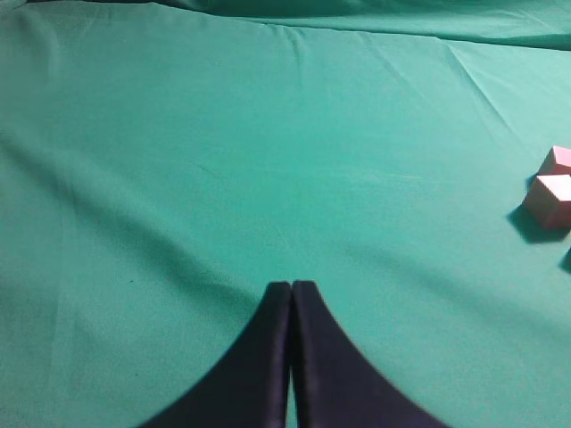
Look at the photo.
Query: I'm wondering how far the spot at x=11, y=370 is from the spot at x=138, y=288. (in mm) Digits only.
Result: 71
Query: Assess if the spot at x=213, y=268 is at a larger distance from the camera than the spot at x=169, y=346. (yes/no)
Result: yes
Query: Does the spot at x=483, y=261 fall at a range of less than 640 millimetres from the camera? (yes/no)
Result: yes
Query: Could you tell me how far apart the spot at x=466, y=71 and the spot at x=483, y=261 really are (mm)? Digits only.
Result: 297
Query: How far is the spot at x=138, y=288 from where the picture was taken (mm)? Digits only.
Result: 256
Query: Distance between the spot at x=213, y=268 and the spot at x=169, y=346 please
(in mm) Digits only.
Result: 54
